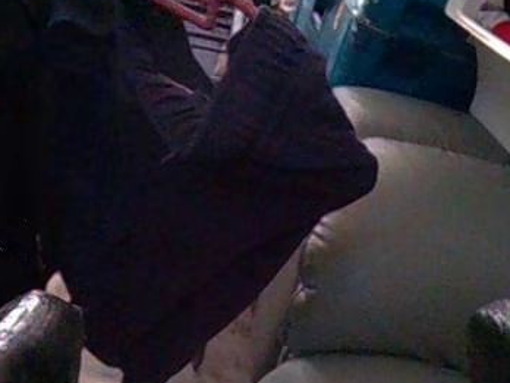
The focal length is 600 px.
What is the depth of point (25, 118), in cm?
46.6
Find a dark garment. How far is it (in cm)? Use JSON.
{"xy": [192, 184], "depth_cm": 38.6}
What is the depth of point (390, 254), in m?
0.585
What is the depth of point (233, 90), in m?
0.331
